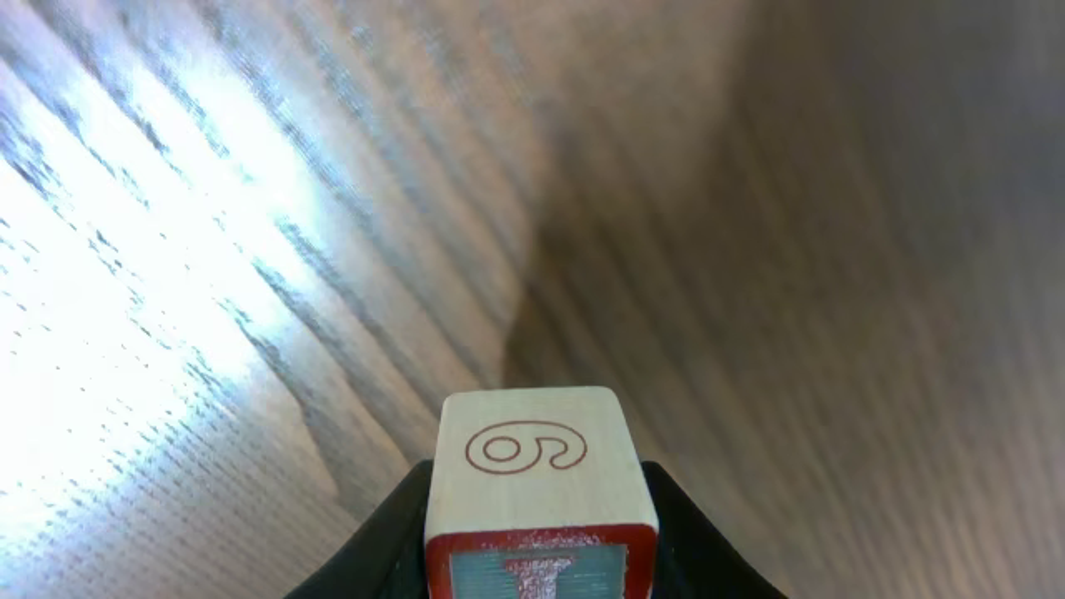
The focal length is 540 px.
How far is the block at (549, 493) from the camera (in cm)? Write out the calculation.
Physical size ≈ 3.0 cm
Endpoints: (430, 493), (648, 493)
Size in the image = 648 - 430 = 218 px
Depth = focal length · physical size / size in the image = 540 · 3.0 / 218 = 7.4 cm
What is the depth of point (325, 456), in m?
0.124
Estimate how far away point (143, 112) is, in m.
0.093
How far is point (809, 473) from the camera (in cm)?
14.7
